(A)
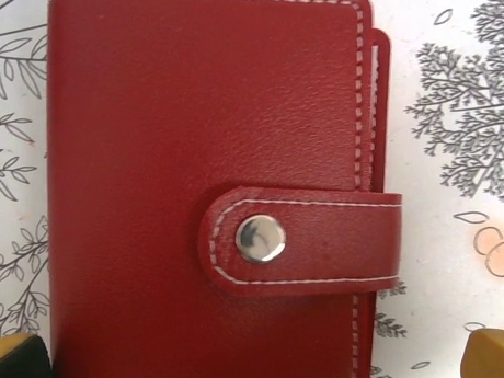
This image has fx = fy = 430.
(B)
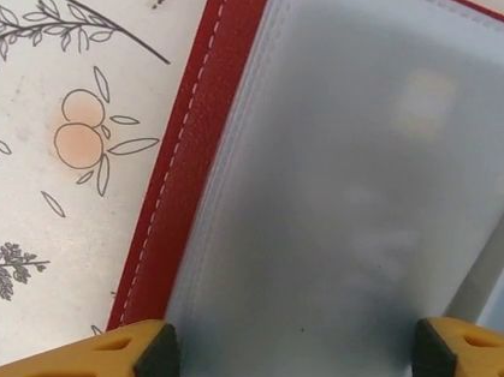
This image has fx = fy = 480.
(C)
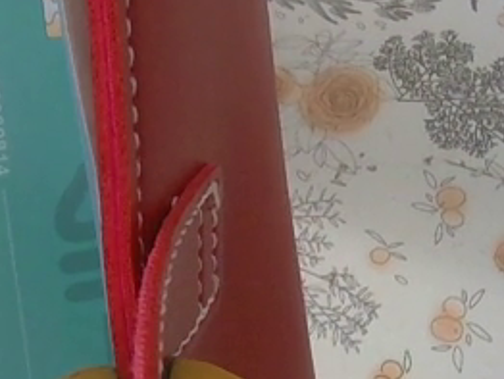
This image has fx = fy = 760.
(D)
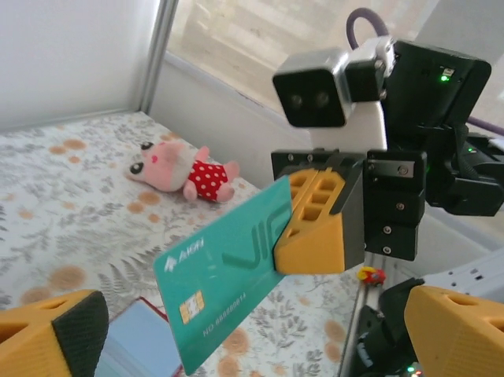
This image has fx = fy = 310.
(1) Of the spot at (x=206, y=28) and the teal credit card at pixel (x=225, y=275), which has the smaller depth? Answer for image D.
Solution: teal credit card at pixel (x=225, y=275)
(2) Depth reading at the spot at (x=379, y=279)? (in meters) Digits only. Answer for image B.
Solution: 0.087
